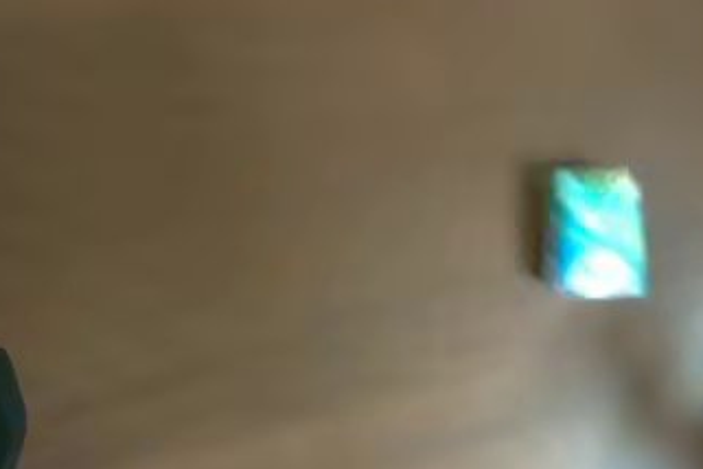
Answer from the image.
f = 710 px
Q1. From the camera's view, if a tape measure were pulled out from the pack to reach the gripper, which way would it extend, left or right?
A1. left

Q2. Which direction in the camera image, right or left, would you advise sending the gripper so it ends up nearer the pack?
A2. right

